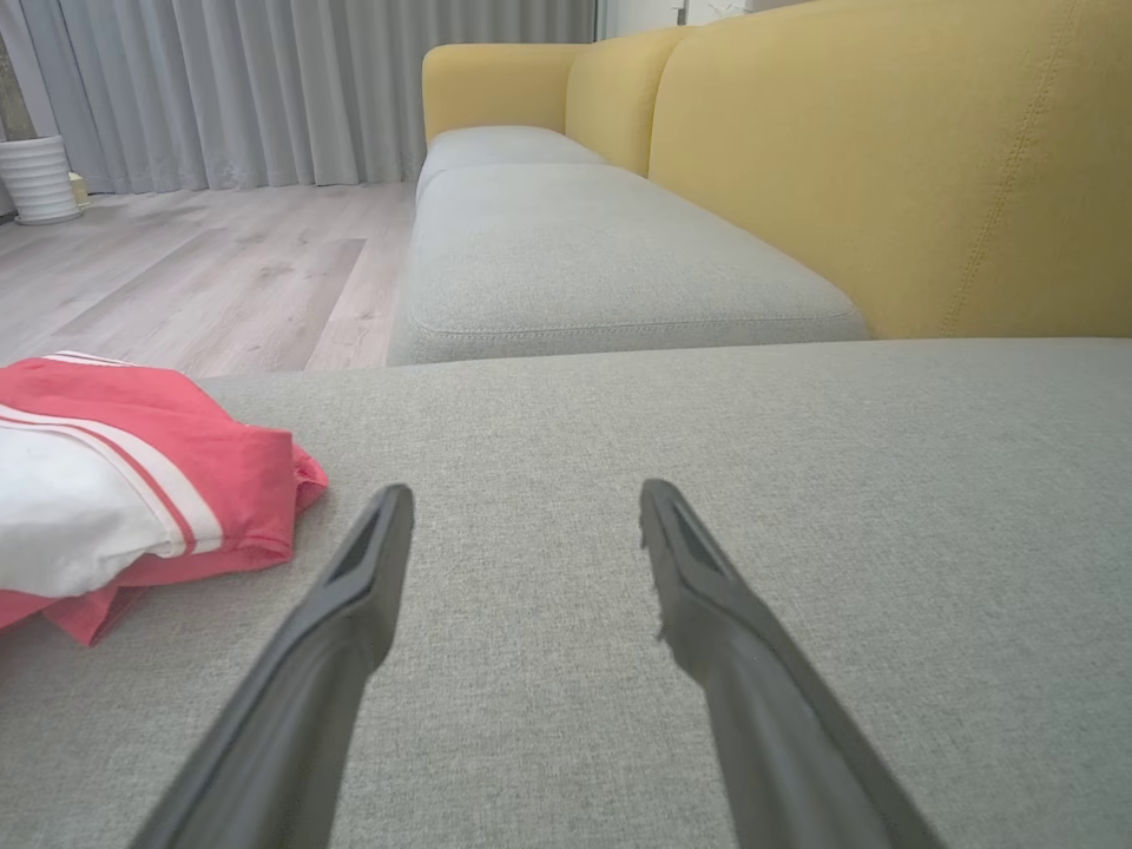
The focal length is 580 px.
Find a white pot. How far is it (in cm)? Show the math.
Position in the image: (27, 160)
Edges: (6, 186), (69, 170)
Size in pixels = sqrt((69 - 6)^2 + (186 - 170)^2) = 65 px
Physical size ≈ 28.6 cm
Depth = focal length * physical size / size in pixels = 580 * 28.6 / 65 = 255.2 cm
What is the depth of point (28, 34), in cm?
295.8
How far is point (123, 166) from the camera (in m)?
3.360
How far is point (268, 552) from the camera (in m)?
0.252
